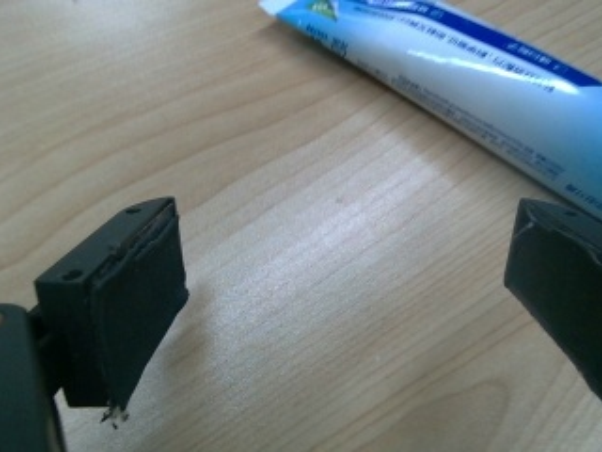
**Question:** What's the depth of the tube at (523,104) in this frame (inches)? A rough figure will do. Tell me briefly.
**Answer:** About 5 inches.

**Question:** Tell me if the spot at (6,177) is beyond 11 inches from the camera. (yes/no)
**Answer:** no

**Question:** Quick one: depth of the spot at (196,413) (inches)? A rough figure will do. Tell me briefly.
**Answer:** 4 inches or so.

**Question:** Estimate the camera's range to the spot at (303,57). I need it in inches. A rough figure will do. Tell me briefly.
**Answer:** Estimated at 7 inches.

**Question:** Need the closer of the spot at (473,208) and the spot at (59,377) to the camera. Tell me briefly.
**Answer:** The spot at (59,377) is nearer the lens.

**Question:** depth from camera for the spot at (95,422)
I need it in inches. A rough figure will do. Tell me briefly.
**Answer:** 4 inches or so.

